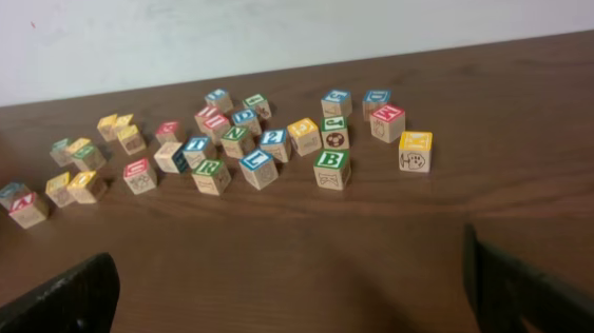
(1) Of two statements, 'the cube seen at (387, 118) is left of the centre' and 'the cube seen at (387, 118) is right of the centre', which is false, the first or the second?
Solution: the first
(2) Which direction, left or right, would you tug the cube seen at (387, 118) to get it nearer the middle of the image?
Solution: left
